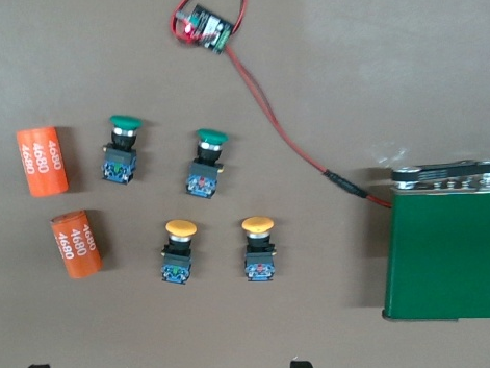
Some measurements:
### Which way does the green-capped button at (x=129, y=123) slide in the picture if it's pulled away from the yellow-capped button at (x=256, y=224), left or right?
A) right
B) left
B) left

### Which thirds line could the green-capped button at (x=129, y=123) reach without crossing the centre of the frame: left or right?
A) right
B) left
B) left

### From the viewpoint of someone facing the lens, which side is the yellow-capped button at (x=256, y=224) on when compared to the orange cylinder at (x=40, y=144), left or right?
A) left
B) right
A) left

